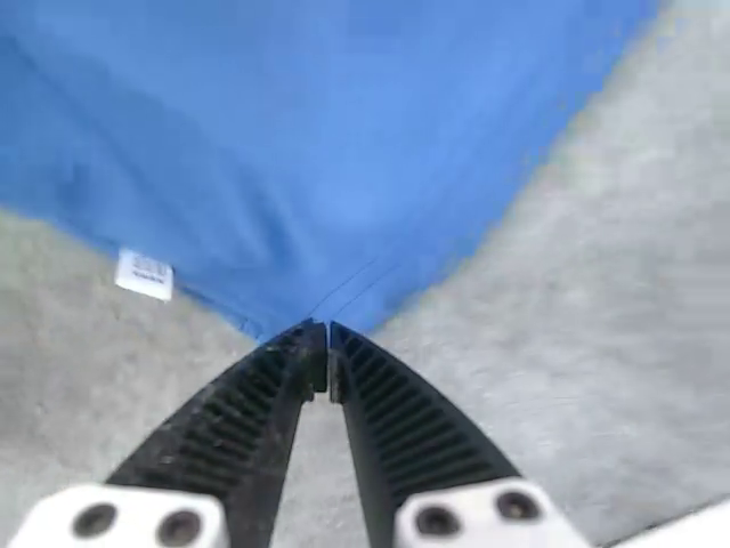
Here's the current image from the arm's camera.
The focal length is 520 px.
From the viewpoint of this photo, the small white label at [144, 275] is 18 cm away.
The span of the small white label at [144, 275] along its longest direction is 2 cm.
